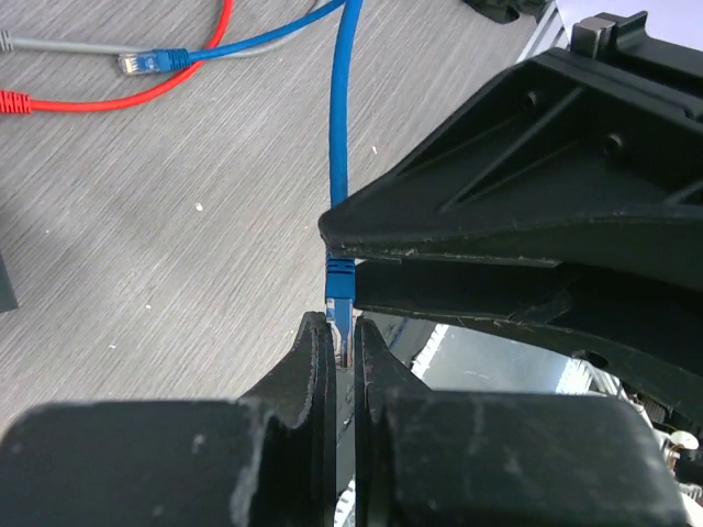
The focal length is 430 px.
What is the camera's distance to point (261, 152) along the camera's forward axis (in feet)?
1.146

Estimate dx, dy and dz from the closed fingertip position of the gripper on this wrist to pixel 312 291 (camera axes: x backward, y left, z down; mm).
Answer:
(-247, 33, 5)

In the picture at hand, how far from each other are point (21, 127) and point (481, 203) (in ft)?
0.898

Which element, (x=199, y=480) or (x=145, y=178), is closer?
(x=199, y=480)

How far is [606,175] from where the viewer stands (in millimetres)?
108

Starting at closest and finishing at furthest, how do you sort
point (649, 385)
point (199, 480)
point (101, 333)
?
point (199, 480)
point (649, 385)
point (101, 333)

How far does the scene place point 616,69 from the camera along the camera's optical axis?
0.111m

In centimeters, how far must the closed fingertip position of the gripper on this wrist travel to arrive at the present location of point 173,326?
21.4

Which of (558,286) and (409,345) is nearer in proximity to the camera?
(558,286)

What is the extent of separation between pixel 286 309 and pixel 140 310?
12.0 centimetres

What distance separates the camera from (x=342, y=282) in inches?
5.17

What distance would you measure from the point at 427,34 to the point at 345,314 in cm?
42.8

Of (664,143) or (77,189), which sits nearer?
(664,143)

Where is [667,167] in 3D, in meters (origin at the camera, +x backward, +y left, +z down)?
(-0.098, -0.072, -0.023)

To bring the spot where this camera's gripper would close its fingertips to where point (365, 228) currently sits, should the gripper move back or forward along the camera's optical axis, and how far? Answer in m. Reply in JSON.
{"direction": "back", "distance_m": 0.030}

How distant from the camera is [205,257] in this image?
1.078ft

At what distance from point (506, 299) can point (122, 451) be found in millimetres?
119

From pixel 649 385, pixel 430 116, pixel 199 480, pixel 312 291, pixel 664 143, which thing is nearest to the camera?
pixel 199 480

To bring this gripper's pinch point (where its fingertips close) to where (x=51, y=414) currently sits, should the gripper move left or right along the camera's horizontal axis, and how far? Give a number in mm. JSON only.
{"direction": "left", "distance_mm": 20}

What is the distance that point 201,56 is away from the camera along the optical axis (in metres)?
0.298

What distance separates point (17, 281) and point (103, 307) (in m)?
0.050

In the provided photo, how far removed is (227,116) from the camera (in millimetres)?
328

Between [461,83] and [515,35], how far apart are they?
14.0 centimetres

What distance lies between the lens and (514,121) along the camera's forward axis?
0.130 metres

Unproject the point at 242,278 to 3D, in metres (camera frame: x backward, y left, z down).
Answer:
(-0.350, 0.090, 0.010)

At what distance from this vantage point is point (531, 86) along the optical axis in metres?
0.125

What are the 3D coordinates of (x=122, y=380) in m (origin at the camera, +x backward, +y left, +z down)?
(-0.299, 0.161, 0.080)
